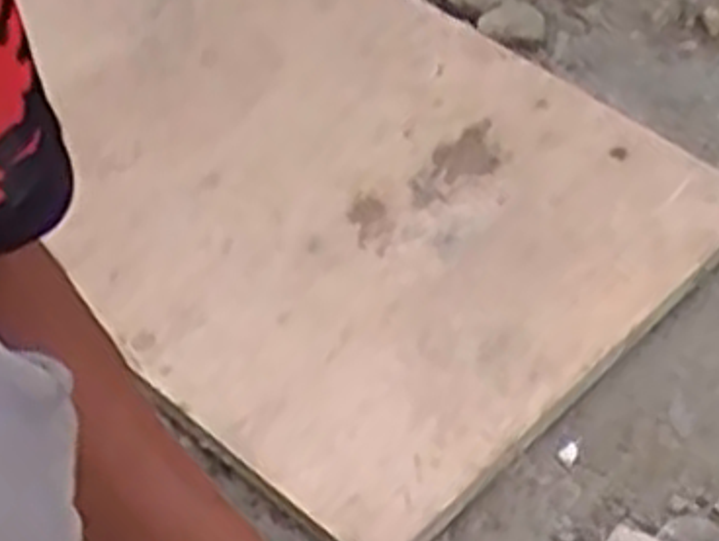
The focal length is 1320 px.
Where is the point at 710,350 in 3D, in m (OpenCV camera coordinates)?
(0.202, 0.046, 0.755)

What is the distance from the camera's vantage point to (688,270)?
2.443 feet

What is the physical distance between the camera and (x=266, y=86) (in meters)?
0.853

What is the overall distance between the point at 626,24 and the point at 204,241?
0.382m

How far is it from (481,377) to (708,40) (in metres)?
0.397

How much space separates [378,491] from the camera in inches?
26.33

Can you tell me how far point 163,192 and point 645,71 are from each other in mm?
354

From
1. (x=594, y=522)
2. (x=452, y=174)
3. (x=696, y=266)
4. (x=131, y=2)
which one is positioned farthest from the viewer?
(x=131, y=2)

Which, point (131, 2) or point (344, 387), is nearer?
point (344, 387)

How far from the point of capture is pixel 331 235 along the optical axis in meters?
0.777

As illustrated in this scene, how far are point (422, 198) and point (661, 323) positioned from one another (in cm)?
16.1

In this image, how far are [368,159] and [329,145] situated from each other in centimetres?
2.6

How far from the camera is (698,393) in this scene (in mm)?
741

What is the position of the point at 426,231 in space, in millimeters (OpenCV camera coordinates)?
(40, -23, 789)

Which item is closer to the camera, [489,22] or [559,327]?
[559,327]

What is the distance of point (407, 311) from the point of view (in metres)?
0.740

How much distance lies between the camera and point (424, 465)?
67.7 centimetres

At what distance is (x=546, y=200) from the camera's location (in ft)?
2.630

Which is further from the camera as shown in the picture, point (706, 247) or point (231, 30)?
point (231, 30)

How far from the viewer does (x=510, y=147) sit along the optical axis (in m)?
0.841

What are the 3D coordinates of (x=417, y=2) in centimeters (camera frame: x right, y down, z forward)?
(4.1, -18.8, 93.4)

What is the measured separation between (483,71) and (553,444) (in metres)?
0.284

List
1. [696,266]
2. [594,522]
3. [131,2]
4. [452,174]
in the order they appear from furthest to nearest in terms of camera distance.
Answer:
[131,2] > [452,174] > [696,266] > [594,522]
